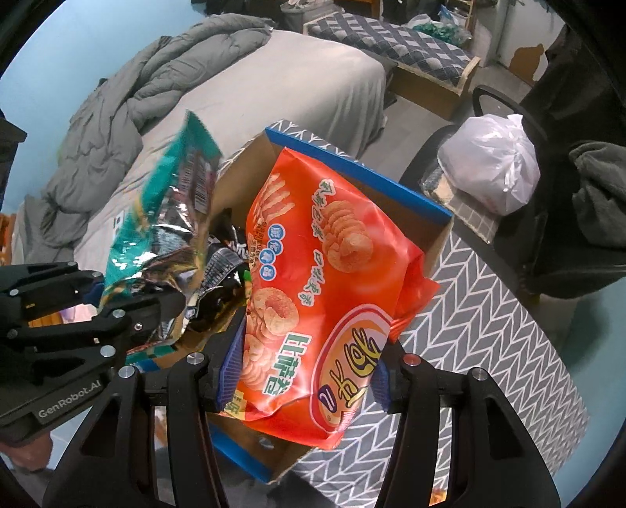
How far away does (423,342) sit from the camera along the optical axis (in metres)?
0.253

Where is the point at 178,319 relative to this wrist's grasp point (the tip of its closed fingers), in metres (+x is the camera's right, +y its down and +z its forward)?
(-0.080, 0.006, 0.006)

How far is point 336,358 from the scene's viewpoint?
0.284ft

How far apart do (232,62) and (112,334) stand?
133.2 centimetres

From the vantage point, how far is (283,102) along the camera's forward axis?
74.4 cm

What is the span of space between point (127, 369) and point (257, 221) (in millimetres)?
80

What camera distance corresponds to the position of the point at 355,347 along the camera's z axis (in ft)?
0.280

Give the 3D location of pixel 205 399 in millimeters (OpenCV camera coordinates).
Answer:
(-30, 45, 60)

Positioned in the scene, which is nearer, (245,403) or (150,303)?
(245,403)

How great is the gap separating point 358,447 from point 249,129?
87.7 cm

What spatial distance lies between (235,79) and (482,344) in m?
1.215

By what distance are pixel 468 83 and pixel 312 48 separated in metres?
0.900

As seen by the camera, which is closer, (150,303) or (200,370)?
(200,370)

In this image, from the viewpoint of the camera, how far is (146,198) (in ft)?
0.320

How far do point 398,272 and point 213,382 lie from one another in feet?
0.241

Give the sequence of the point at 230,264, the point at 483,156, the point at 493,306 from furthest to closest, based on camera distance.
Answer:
the point at 483,156 → the point at 493,306 → the point at 230,264

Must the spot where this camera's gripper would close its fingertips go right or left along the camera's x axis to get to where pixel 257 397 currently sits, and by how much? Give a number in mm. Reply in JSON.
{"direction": "left", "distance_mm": 20}

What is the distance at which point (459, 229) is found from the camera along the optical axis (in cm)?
33.1

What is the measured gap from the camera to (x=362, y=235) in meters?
0.083

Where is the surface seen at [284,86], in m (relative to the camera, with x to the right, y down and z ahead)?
(-0.072, -0.640, 0.770)

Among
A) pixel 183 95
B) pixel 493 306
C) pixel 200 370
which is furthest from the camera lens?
pixel 183 95

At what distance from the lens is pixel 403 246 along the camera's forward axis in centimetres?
8.3

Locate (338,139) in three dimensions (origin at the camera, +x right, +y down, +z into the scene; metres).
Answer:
(0.152, -0.484, 0.941)

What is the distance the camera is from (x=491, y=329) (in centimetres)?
23.7

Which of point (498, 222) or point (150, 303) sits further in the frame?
point (498, 222)

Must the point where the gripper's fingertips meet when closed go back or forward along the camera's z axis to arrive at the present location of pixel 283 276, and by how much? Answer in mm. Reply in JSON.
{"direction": "back", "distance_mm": 36}

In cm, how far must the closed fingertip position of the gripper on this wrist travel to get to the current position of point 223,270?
11.7
